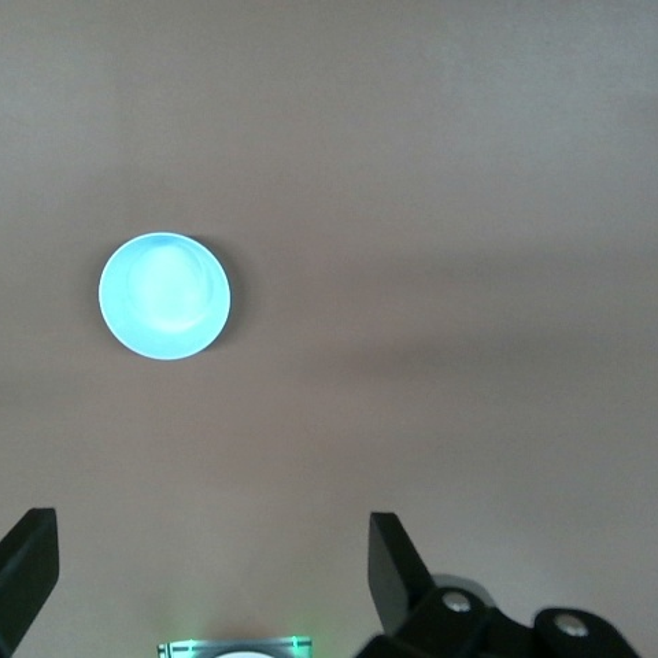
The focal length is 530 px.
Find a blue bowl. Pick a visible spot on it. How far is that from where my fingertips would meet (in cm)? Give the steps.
Where the fingertips would meet: at (218, 524), depth ≈ 16.4 cm
Blue bowl: at (165, 295), depth ≈ 52.6 cm
Ahead = object depth − fingertip depth = 52.6 − 16.4 = 36.2 cm
Right of the fingertips ≈ -7.6 cm
Down from the fingertips ≈ -9.5 cm
Straight-line distance = √(ahead² + right² + down²) = √(36.2² + (-7.6)² + (-9.5)²) = 38.2 cm
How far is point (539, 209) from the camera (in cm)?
51.2
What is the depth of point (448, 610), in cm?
10.1
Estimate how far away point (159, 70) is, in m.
0.467
